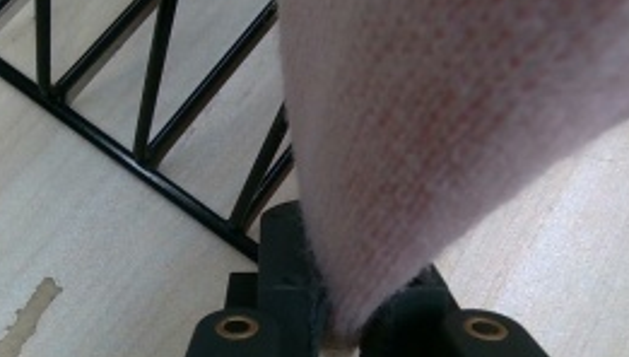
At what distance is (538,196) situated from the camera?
158 millimetres

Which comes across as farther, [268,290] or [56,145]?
[56,145]

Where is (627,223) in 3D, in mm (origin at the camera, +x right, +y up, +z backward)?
(92, -13, -159)

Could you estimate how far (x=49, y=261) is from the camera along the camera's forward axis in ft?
0.441

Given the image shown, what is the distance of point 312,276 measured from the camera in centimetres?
8.3

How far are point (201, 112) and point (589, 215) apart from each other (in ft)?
0.387

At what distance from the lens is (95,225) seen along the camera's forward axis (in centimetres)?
13.9

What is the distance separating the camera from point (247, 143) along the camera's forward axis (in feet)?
0.496

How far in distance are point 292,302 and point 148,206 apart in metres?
0.077

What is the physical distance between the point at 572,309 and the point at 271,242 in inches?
4.04

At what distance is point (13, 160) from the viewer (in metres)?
0.141

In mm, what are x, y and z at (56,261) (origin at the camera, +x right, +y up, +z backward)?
(-69, -22, -135)

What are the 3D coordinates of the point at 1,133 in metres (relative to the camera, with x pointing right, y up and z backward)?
(-0.088, 0.013, -0.142)

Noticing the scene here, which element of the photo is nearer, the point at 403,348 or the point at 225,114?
the point at 403,348

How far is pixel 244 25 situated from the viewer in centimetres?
16.1

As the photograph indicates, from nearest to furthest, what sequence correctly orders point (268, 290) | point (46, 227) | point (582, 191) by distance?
point (268, 290) → point (46, 227) → point (582, 191)

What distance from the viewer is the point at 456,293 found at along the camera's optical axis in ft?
0.482

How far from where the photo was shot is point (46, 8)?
108mm

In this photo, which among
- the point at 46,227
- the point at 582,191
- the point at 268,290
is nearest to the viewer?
the point at 268,290

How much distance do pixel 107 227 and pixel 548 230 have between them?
0.412 feet

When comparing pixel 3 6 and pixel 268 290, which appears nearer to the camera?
pixel 268 290

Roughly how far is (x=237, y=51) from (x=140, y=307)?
0.078 metres

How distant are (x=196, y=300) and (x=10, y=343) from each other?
0.049 metres
